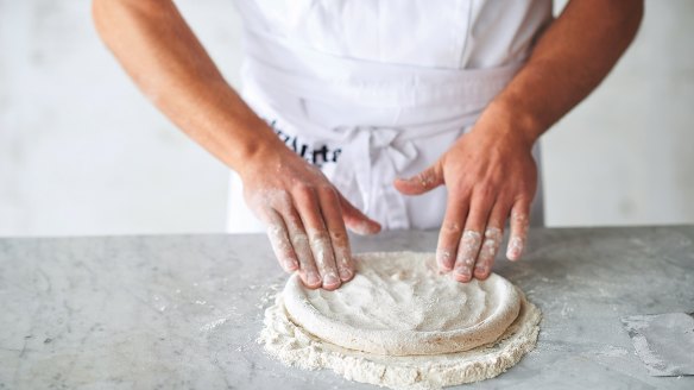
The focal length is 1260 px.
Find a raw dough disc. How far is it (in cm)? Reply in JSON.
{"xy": [404, 307], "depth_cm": 137.3}
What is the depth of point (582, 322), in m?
1.380
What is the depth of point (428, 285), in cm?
143.1
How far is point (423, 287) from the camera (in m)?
1.428
